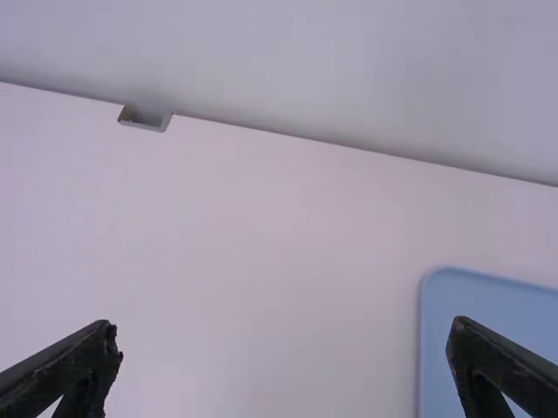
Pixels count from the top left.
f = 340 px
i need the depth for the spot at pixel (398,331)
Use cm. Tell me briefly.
Maybe 34.4 cm.

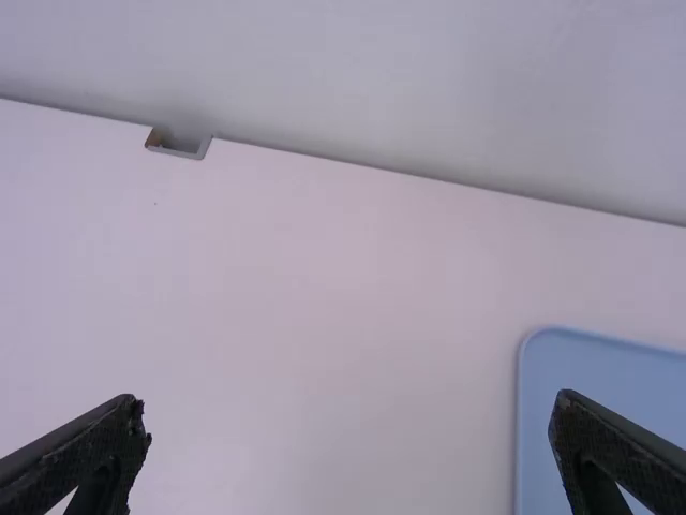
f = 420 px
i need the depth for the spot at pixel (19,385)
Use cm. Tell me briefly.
Maybe 32.7 cm.

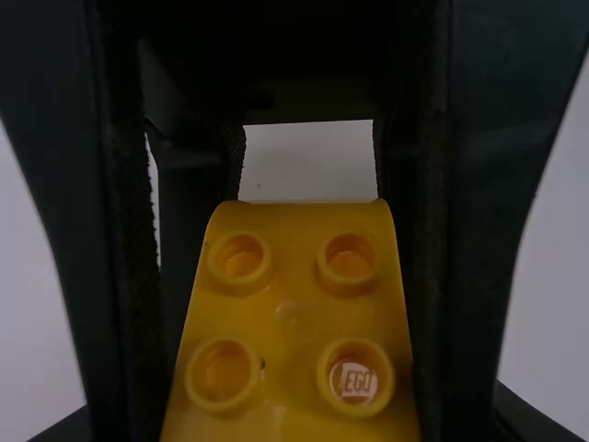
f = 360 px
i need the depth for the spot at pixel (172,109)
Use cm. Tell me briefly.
Maybe 7.6 cm.

